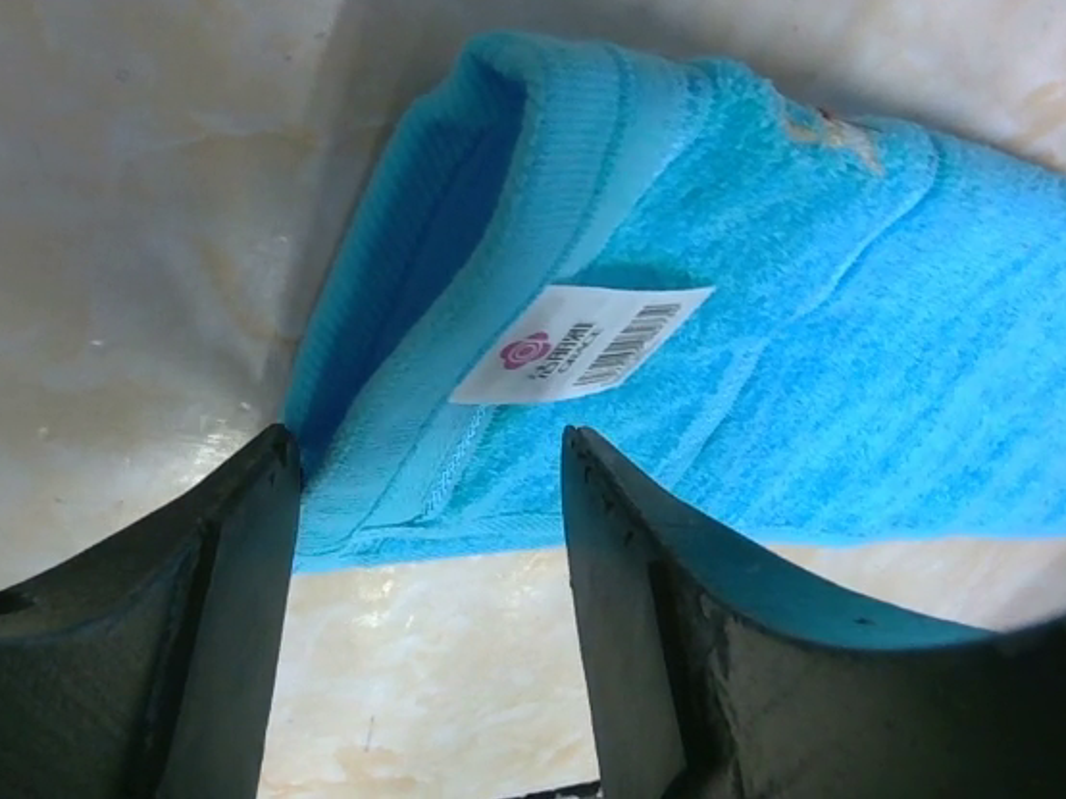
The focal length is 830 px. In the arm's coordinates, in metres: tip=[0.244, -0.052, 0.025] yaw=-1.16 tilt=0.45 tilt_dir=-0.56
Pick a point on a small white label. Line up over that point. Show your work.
Small white label: pixel (587, 332)
Spot straight below the gripper: (429, 448)
Offset right in the picture ≈ 0.028 m
Offset up in the picture ≈ 0.021 m
Picture right, in the arm's axes = (cos(yaw), sin(yaw)) = (cos(-1.16), sin(-1.16)) = (0.399, -0.917)
Picture up, in the arm's axes = (-sin(yaw), cos(yaw)) = (0.917, 0.399)
Move = offset right × picture right + offset up × picture up = 0.028 × (0.399, -0.917) + 0.021 × (0.917, 0.399) = (0.030, -0.017) m
New position = tip + move = (0.244, -0.052) + (0.030, -0.017) = (0.274, -0.069) m
Distance to move = √(0.030² + (-0.017)²) = 0.034 m
Already lined up (within 0.02 m)? 0.034 ≥ 0.02, so no
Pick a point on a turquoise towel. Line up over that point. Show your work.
Turquoise towel: pixel (945, 370)
Spot straight below the gripper: (429, 448)
Offset right in the picture ≈ 0.157 m
Offset up in the picture ≈ -0.036 m (measured parallel to the ground, though from here the point appears above the landing spot)
Picture right, in the arm's axes = (cos(yaw), sin(yaw)) = (cos(-1.16), sin(-1.16)) = (0.399, -0.917)
Picture up, in the arm's axes = (-sin(yaw), cos(yaw)) = (0.917, 0.399)
Move = offset right × picture right + offset up × picture up = 0.157 × (0.399, -0.917) + (-0.036) × (0.917, 0.399) = (0.030, -0.158) m
New position = tip + move = (0.244, -0.052) + (0.030, -0.158) = (0.274, -0.210) m
Distance to move = √(0.030² + (-0.158)²) = 0.161 m
Already lined up (within 0.02 m)? 0.161 ≥ 0.02, so no
